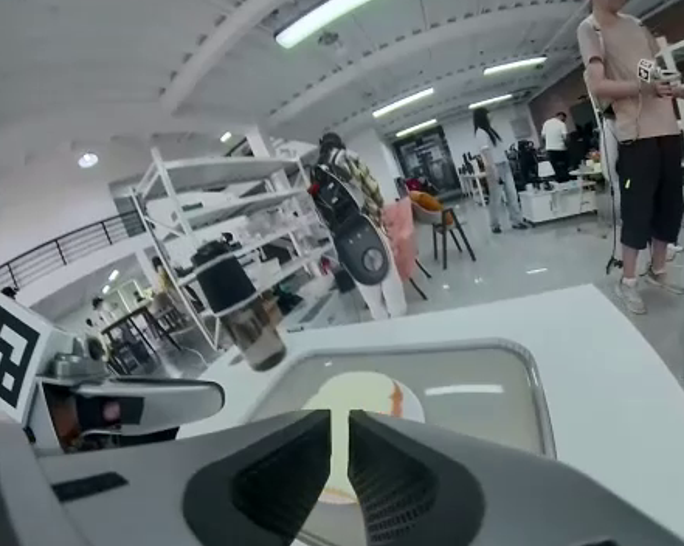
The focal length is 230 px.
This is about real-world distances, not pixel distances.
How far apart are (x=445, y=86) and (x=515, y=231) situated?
3753 mm

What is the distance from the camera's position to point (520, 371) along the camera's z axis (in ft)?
0.672

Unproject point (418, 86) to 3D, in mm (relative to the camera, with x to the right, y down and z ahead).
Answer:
(1546, -3897, 4083)

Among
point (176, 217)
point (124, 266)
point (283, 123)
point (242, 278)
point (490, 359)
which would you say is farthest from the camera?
point (124, 266)

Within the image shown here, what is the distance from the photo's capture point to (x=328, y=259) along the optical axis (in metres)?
3.608

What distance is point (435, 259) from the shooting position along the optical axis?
2.792m

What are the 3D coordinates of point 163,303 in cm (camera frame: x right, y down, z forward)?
(-328.9, 49.9, 368.0)

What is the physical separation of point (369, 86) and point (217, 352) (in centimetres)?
478.9

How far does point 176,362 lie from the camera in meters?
2.236

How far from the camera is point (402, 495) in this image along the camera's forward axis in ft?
0.206

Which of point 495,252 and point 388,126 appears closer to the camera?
point 495,252

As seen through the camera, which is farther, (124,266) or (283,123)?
(124,266)

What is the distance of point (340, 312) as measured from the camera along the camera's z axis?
2.285 m

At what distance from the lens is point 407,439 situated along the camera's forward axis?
7.2 cm

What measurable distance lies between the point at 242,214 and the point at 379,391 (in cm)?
305.4

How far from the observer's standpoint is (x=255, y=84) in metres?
2.581

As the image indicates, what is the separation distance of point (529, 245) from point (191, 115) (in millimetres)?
4197

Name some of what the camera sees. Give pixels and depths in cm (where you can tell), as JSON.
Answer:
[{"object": "person", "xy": [641, 121]}, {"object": "bread", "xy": [354, 393], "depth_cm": 23.1}]
